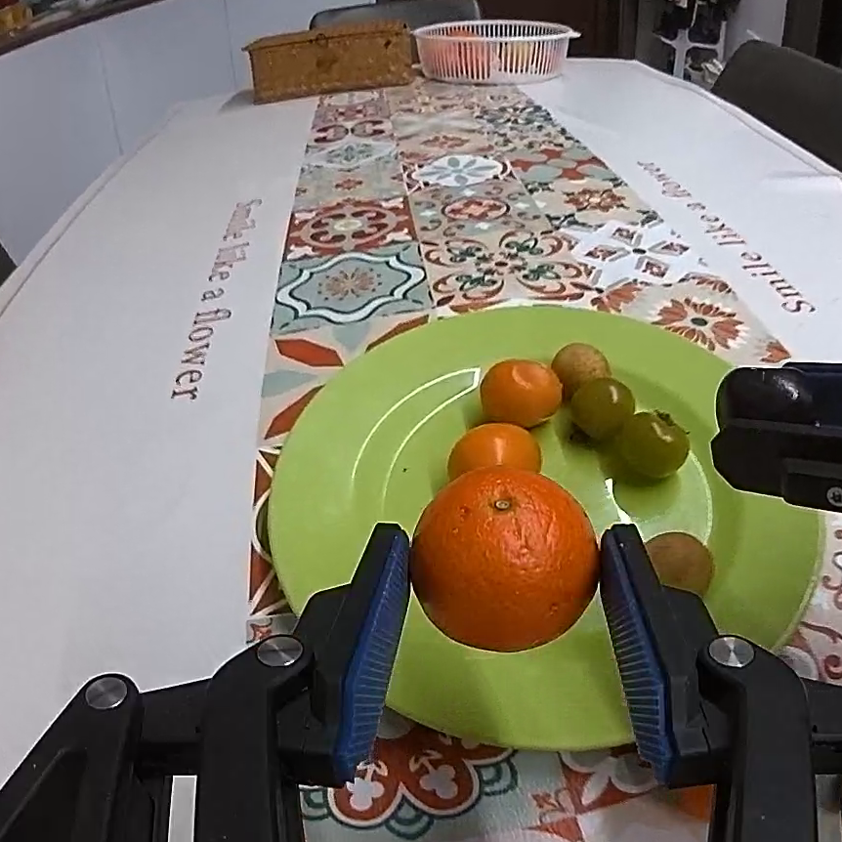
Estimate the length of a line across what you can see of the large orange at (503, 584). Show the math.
Real size ≈ 3.6 cm
Edges: (498, 649), (512, 469)
Apparent size = sqrt((512 - 498)^2 + (649 - 469)^2) = 181 px
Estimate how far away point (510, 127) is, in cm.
63.7
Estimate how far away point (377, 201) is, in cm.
47.3
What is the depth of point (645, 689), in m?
0.079
